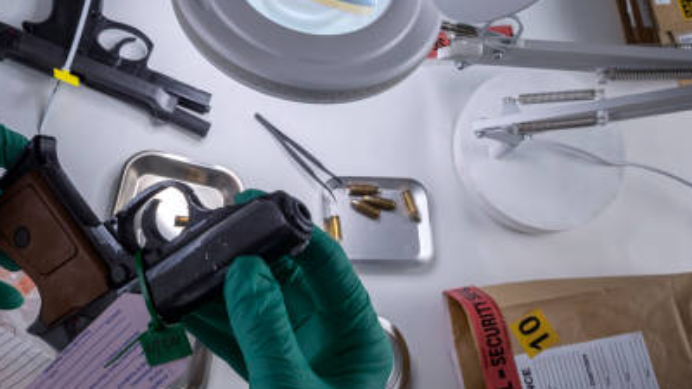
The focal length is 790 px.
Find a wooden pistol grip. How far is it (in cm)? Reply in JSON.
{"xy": [47, 246], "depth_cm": 45.9}
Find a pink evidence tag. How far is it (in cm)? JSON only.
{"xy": [97, 381], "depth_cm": 43.5}
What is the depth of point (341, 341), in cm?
48.0
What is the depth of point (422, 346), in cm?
62.6
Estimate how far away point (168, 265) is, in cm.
41.1
